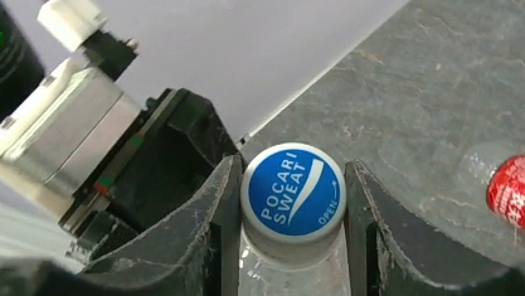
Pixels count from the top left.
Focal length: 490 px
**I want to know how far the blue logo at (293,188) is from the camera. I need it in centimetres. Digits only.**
12.9

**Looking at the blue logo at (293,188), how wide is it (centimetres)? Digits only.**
2.4

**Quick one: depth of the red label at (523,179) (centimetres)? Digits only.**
43.3

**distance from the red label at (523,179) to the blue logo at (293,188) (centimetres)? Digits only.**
36.5

